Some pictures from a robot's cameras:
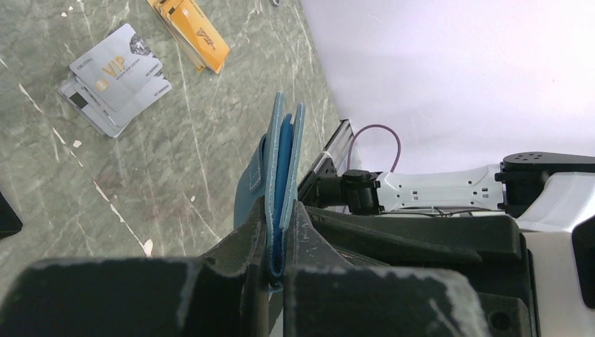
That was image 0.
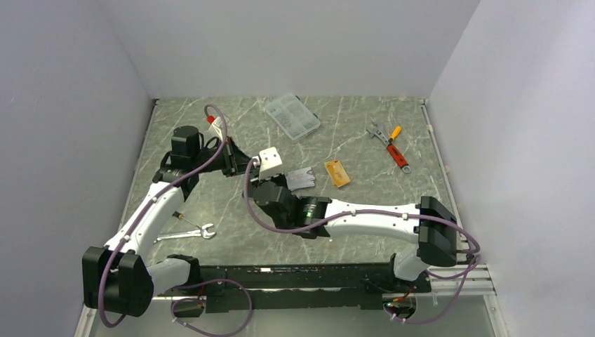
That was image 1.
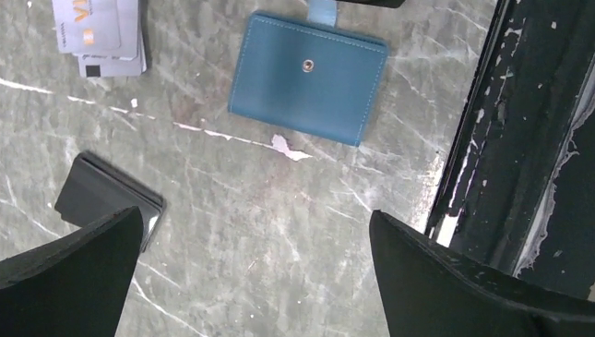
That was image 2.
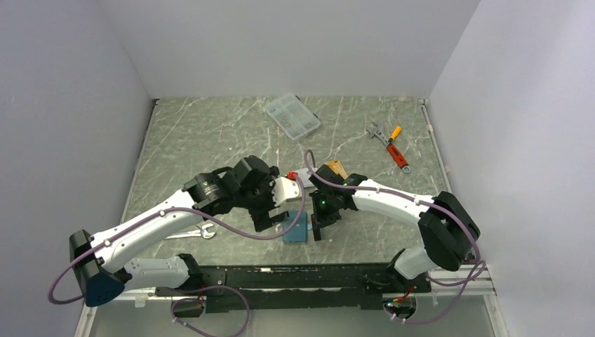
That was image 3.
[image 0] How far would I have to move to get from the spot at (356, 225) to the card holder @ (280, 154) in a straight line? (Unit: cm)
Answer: 7.0
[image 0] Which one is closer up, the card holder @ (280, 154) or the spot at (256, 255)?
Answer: spot at (256, 255)
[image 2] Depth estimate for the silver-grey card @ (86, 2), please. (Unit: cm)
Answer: 29.9
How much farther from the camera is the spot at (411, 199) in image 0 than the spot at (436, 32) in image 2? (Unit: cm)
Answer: 22.4
